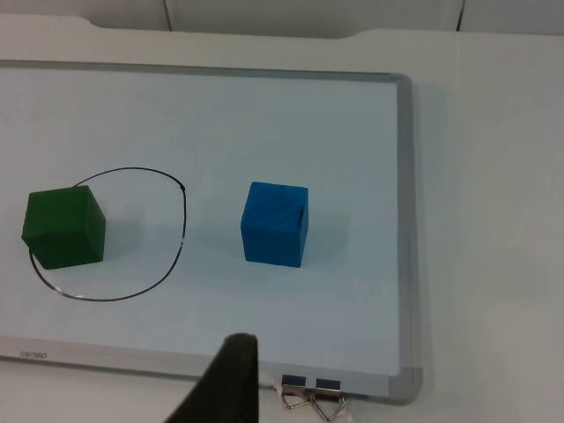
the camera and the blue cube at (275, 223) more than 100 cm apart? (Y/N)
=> N
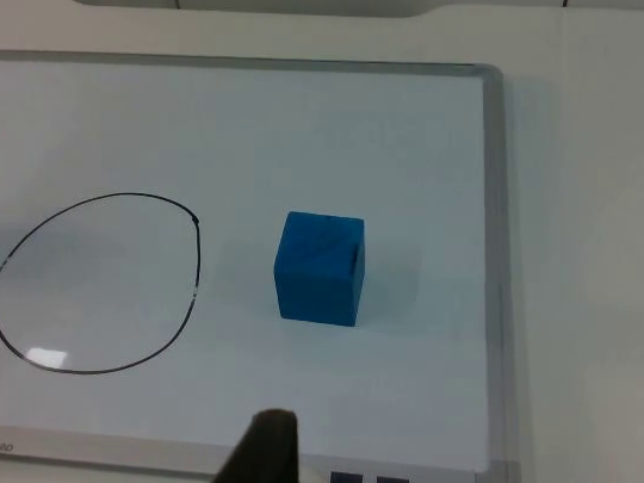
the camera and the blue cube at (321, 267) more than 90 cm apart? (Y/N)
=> N
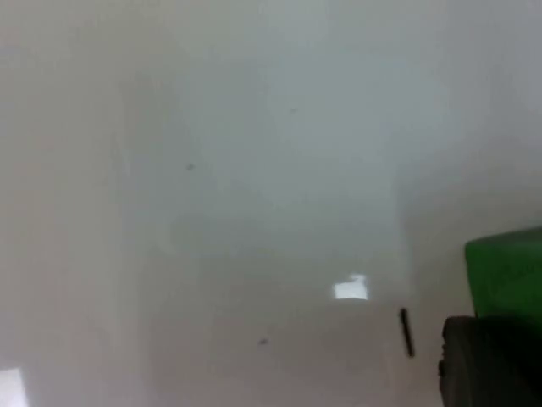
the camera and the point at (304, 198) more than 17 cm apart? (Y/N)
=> N
